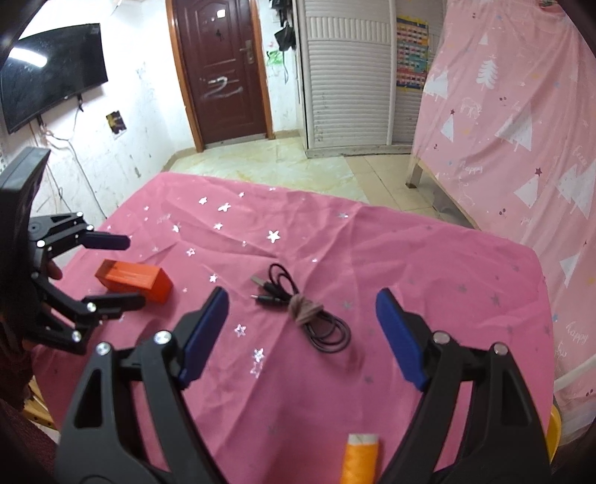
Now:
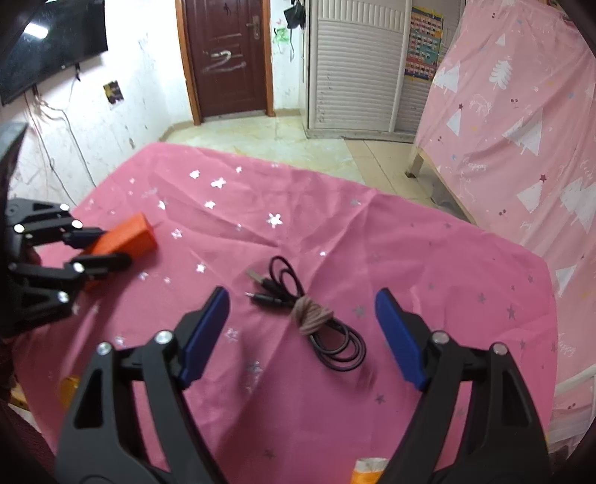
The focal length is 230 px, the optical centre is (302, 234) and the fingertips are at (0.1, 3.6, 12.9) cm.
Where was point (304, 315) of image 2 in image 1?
[298, 309]
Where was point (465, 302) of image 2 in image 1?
[446, 293]
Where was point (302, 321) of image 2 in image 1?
[297, 314]
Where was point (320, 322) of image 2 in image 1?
[311, 314]
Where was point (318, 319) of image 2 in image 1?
[309, 311]
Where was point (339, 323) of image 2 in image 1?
[328, 314]
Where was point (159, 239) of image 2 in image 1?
[175, 257]
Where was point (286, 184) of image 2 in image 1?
[283, 204]
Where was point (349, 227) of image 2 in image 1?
[337, 237]
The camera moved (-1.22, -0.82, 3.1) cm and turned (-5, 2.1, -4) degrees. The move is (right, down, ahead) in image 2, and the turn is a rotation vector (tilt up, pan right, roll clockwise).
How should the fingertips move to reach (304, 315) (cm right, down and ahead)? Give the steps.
Same point in image 1: (298, 309)
Lens distortion: small
Corrected for the turn = (298, 309) rotated by (5, -2.1, 4) degrees = (285, 287)
Disparity in y = 287 − 315 = -28 px
Pixels from centre = 287 − 234 = 53 px
Depth = (focal length × move down − pixels from centre × move ahead) ÷ disparity = (230 × (-0.82) − 53 × 3.1) ÷ (-28) = (-188.6 − 164.3) ÷ (-28) = -352.9 ÷ (-28) = 12.6 cm
Right of the camera ≈ 0.1 cm
Down from the camera ≈ 4.6 cm
Offset = (right, down, depth) − fingertips = (0.1, 4.6, 12.6) − (0.1, 3.6, 12.9) = (0.0, 1.0, -0.3) cm
Would the fingertips close on that exact spot? yes
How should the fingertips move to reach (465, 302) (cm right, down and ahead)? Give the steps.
Same point in image 1: (446, 293)
Lens distortion: too large to triangulate
Depth ≈ 13.3 cm
Right of the camera ≈ 12.1 cm
Down from the camera ≈ 5.0 cm
Offset = (right, down, depth) − fingertips = (12.1, 5.0, 13.3) − (0.1, 3.6, 12.9) = (12.0, 1.4, 0.4) cm
Would the fingertips close on that exact spot? no
